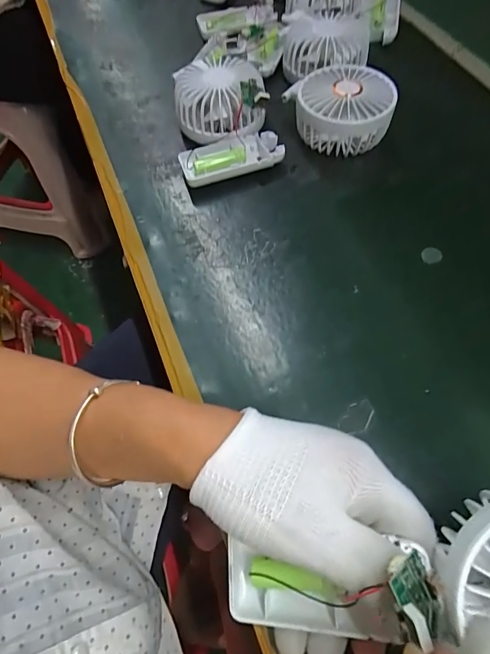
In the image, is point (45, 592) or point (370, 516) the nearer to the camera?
point (370, 516)

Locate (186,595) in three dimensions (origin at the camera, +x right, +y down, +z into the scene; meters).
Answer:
(-0.094, 0.433, 0.636)

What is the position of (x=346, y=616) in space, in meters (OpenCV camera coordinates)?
(0.048, 0.138, 0.188)

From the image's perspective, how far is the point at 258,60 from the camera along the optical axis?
1.434ft

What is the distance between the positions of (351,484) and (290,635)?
83mm

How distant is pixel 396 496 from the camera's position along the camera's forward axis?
186mm

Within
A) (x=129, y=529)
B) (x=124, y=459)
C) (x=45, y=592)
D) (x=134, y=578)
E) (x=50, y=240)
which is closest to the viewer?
(x=124, y=459)

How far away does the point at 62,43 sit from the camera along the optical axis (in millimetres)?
512

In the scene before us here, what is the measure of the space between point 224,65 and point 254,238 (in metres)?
0.183

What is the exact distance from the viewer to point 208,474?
0.587 feet

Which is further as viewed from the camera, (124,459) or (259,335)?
(259,335)

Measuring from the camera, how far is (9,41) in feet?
2.488

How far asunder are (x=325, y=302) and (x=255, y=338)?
0.062 metres

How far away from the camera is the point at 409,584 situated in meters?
0.152

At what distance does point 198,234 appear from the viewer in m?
0.341

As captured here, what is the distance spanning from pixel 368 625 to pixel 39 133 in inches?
42.09

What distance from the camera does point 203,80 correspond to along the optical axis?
36.9 centimetres

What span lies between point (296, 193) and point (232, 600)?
1.016 ft

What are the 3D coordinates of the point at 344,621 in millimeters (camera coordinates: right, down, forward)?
(47, 139, 187)

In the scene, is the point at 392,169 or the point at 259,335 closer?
the point at 259,335

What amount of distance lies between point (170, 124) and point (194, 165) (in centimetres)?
8.0

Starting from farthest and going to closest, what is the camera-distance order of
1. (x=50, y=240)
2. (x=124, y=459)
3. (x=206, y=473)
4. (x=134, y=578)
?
1. (x=50, y=240)
2. (x=134, y=578)
3. (x=124, y=459)
4. (x=206, y=473)

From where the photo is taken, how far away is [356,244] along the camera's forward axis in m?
0.321
